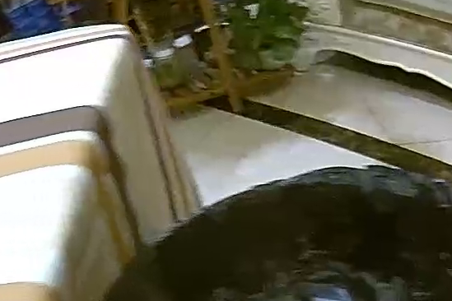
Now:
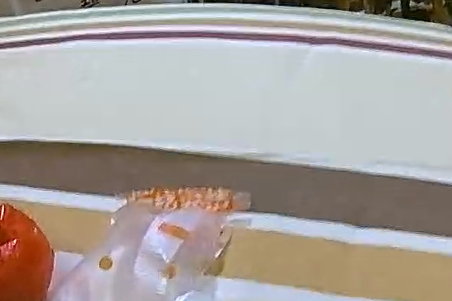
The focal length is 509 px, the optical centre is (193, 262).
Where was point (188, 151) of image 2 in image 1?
out of view
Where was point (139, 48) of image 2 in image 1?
out of view
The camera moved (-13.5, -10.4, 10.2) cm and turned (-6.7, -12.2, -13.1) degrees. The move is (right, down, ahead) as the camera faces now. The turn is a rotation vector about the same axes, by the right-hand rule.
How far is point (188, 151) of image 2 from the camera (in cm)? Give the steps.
In image 1: out of view, so can't triangulate
Depth ≈ 22.1 cm
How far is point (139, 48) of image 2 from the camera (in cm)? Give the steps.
In image 1: out of view, so can't triangulate
Depth ≈ 30.0 cm
